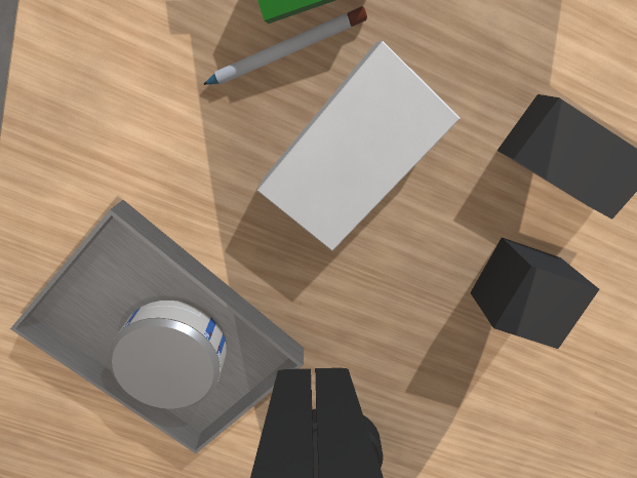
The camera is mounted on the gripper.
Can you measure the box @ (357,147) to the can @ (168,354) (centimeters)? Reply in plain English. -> Approximately 20.3 centimetres.
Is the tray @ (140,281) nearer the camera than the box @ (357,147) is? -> Nope.
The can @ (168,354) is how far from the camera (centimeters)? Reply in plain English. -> 32.7 centimetres or so.
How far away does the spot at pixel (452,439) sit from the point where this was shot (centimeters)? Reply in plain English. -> Roughly 41.0 centimetres from the viewpoint.
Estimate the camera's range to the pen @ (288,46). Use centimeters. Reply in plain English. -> About 27.7 centimetres.
